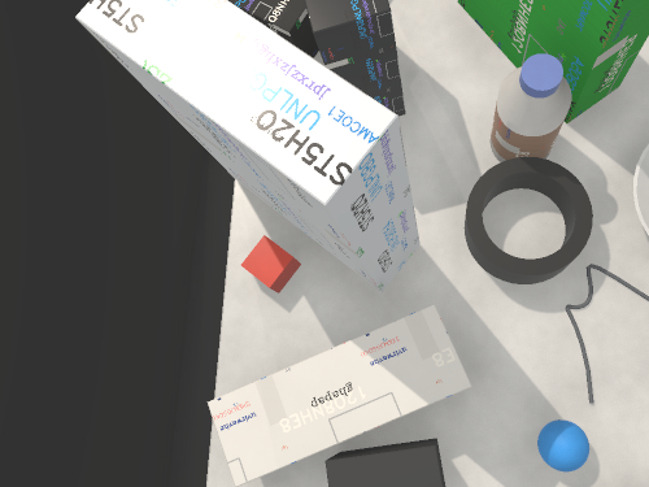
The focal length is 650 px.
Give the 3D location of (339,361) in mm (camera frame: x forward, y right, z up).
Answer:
(524, 12, -94)

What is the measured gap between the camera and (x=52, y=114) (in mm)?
931

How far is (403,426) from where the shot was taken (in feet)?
1.878

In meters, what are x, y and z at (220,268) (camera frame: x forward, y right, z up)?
(1.439, -0.229, -0.054)

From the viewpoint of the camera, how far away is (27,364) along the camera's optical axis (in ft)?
2.933

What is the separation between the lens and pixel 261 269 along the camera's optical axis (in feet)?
1.935

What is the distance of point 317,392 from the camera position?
0.522m

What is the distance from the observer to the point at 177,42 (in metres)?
0.350

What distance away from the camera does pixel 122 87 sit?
1127mm

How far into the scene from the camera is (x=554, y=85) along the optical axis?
1.543ft

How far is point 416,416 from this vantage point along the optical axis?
572 mm
